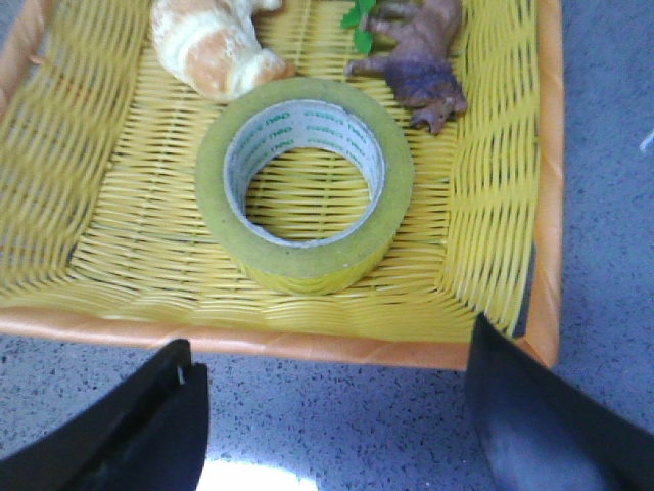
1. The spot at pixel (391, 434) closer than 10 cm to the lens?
no
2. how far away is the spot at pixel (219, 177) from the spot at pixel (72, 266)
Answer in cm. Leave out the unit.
10.3
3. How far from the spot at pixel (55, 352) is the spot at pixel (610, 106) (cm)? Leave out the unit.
37.0
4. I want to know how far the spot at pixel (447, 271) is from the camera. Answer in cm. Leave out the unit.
28.0
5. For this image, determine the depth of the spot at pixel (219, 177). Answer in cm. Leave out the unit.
25.3
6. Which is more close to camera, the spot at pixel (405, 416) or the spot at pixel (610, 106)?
spot at pixel (405, 416)
